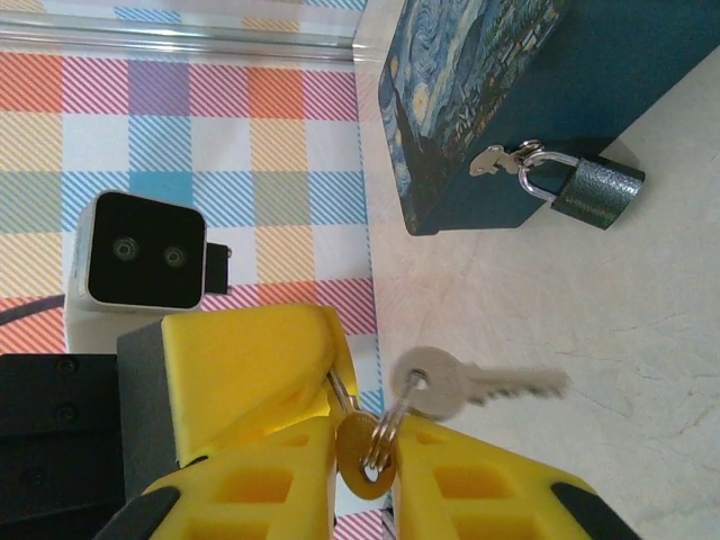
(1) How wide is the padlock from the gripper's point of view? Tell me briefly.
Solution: It measures about 2.7 cm.
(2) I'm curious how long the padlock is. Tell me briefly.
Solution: Around 5.0 cm, longest side.
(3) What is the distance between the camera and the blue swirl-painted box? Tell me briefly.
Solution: About 18.8 cm.
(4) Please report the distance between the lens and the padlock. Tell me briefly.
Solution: Estimated at 19.9 cm.
